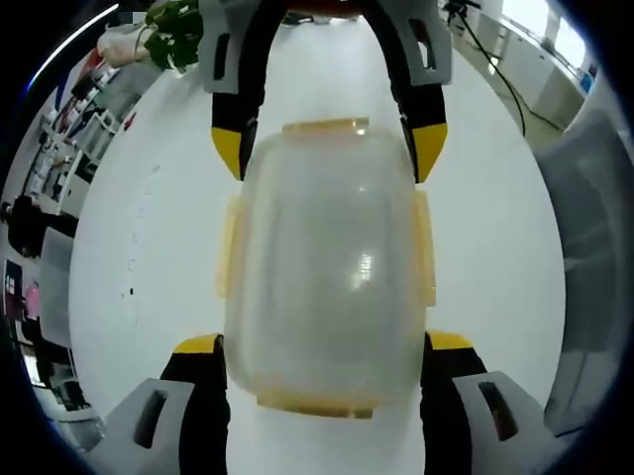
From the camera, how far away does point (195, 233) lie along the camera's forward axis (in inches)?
8.51

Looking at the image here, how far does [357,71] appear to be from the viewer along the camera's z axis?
25.9cm

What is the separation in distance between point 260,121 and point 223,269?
0.204 meters

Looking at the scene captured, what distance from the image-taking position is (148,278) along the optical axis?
0.214 metres

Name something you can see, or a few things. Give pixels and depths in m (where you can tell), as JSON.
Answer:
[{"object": "white table", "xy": [149, 256], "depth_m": 0.223}, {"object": "green plant", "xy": [176, 35]}, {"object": "clear plastic food container", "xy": [327, 262]}]

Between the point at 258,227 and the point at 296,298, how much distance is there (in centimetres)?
6.2

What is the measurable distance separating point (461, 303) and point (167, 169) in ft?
1.413

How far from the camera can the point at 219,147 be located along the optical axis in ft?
0.387

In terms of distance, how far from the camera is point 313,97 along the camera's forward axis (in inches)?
9.83

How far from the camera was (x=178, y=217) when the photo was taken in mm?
229

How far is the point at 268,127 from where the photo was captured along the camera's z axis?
9.61 inches

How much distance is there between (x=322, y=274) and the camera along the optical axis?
0.134 metres

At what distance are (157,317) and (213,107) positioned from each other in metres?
0.255

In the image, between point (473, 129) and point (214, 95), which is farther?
point (473, 129)

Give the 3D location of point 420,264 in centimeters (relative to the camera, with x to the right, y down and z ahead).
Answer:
(6.5, 1.7, 12.8)

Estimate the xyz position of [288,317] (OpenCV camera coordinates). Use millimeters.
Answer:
(-22, 51, 130)

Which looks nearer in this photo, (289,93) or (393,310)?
(393,310)
